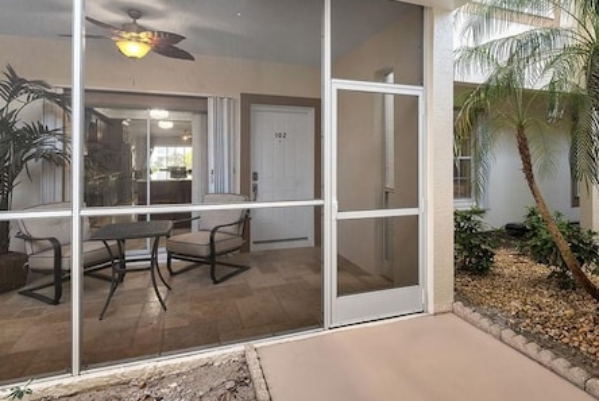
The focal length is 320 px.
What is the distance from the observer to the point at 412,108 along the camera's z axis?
3045 mm

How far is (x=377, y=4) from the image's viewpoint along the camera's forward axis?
285 centimetres

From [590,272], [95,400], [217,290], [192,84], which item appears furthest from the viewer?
[590,272]

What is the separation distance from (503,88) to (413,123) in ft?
3.06

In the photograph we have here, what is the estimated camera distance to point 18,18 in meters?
2.24

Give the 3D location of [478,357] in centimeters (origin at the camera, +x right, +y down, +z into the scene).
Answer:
(140, 120, 253)

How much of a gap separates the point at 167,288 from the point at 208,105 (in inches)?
69.0

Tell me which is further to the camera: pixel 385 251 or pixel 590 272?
pixel 590 272

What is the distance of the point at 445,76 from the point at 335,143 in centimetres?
130

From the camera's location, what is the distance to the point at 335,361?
2521 mm

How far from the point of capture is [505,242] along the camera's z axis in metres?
6.06

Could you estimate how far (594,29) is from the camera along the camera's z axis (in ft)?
9.09

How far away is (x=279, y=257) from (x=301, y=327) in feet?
2.29

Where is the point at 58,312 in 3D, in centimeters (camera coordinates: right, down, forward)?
(-183, 84, 265)

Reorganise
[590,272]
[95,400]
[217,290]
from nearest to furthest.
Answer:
1. [95,400]
2. [217,290]
3. [590,272]

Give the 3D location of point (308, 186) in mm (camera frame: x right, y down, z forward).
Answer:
(88, -133, 2888)

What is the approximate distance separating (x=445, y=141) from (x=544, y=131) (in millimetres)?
2202

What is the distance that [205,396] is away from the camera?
2.25 metres

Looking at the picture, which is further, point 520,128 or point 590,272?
point 590,272

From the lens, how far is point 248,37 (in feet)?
8.98

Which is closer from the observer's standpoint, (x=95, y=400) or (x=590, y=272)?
(x=95, y=400)

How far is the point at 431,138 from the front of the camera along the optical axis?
3006mm

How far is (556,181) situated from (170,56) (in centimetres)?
845
